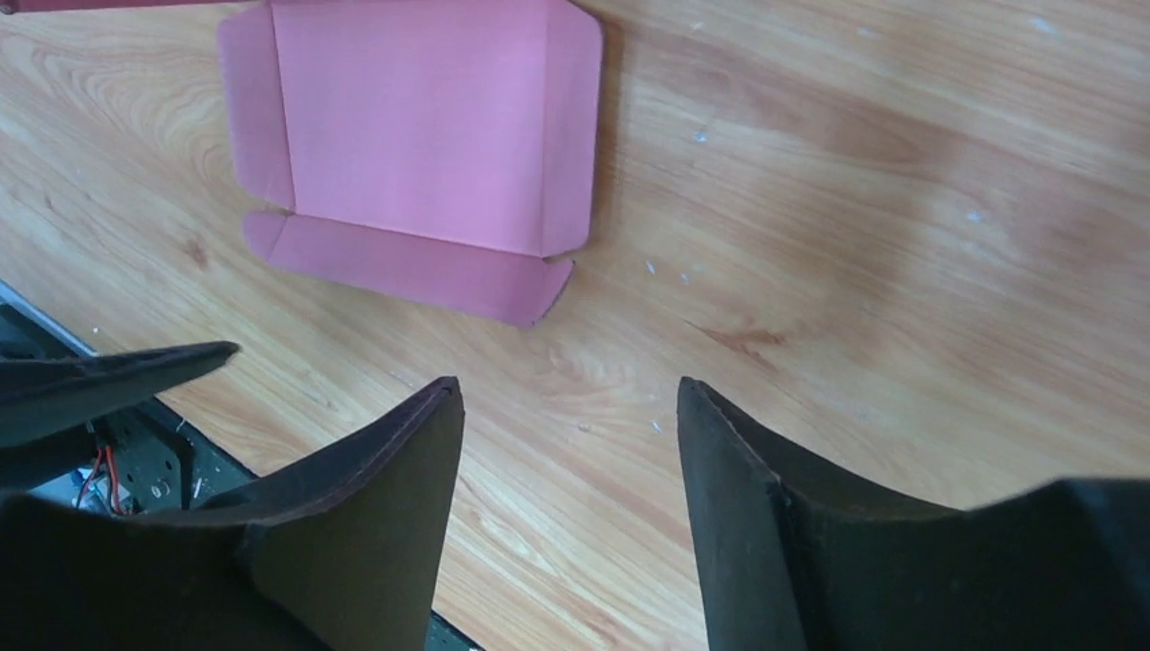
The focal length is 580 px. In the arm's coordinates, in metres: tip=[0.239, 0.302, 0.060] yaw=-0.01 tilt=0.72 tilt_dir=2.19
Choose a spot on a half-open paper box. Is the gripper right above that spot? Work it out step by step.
Half-open paper box: pixel (412, 105)
Going straight down, the gripper lands at: (619, 336)
Gap right in the image ≈ -0.076 m
Gap up in the image ≈ 0.073 m
Image right, in the arm's axes = (cos(yaw), sin(yaw)) = (cos(-0.01), sin(-0.01)) = (1.000, -0.010)
Image up, in the arm's axes = (-sin(yaw), cos(yaw)) = (0.010, 1.000)
Move = gap right × image right + gap up × image up = -0.076 × (1.000, -0.010) + 0.073 × (0.010, 1.000) = (-0.075, 0.074) m
Target = tip + move = (0.239, 0.302) + (-0.075, 0.074) = (0.164, 0.376) m
Length of the move = √((-0.075)² + 0.074²) = 0.105 m
Lined up (within 0.02 m)? 0.105 ≥ 0.02, so no
